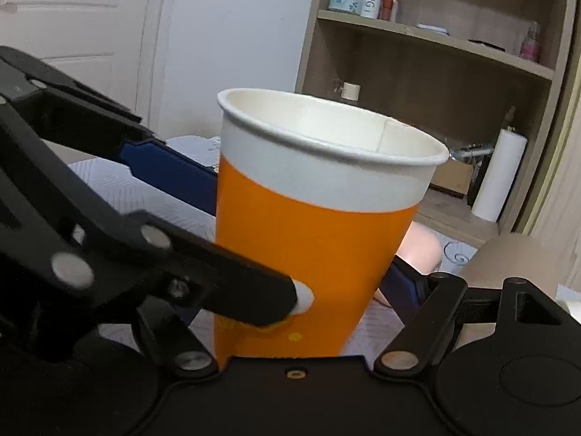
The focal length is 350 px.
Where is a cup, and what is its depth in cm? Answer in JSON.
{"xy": [321, 184], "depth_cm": 8.2}
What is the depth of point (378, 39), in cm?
84.9
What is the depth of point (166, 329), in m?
0.07
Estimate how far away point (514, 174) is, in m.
0.58
